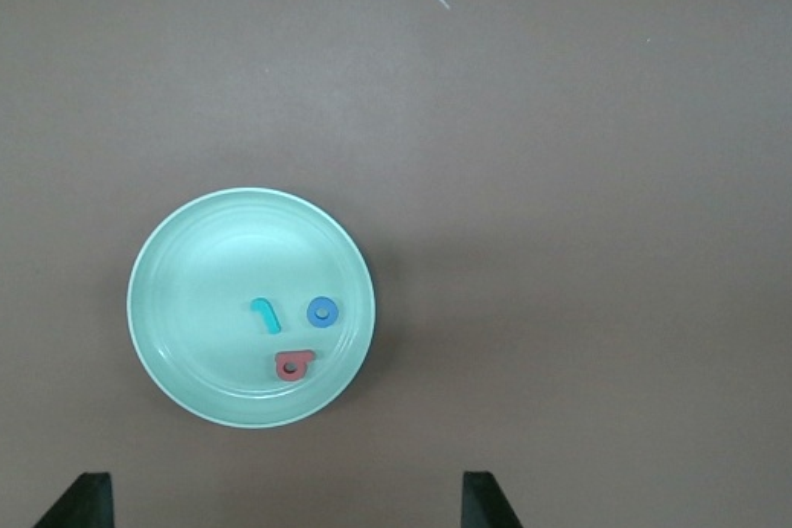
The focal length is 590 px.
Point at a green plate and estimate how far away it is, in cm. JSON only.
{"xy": [252, 304], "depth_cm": 49.2}
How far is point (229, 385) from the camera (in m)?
0.505
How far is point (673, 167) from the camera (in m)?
0.483
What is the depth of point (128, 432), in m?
0.519
